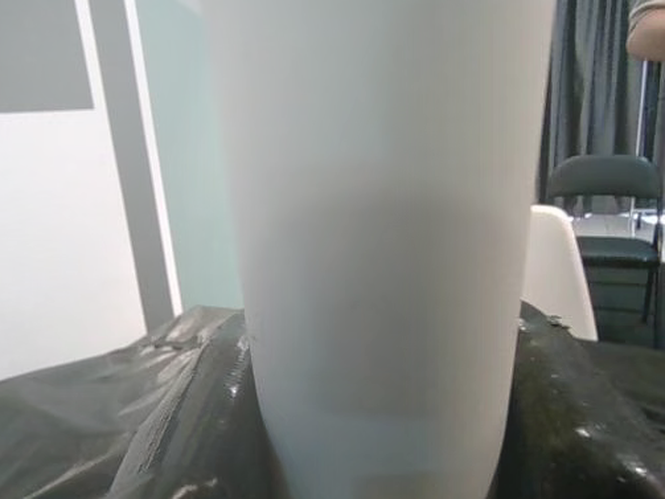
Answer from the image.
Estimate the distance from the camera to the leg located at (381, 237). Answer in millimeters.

54 millimeters

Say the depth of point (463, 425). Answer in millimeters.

61 millimeters

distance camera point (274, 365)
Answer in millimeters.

61 millimeters

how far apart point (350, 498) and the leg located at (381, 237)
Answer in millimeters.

33 millimeters

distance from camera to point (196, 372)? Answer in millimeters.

66 millimeters

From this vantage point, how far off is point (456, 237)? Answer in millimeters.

54 millimeters

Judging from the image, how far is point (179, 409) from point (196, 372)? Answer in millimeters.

6 millimeters

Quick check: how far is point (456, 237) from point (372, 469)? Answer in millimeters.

29 millimeters

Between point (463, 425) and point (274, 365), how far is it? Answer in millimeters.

22 millimeters

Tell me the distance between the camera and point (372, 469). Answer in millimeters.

62 millimeters

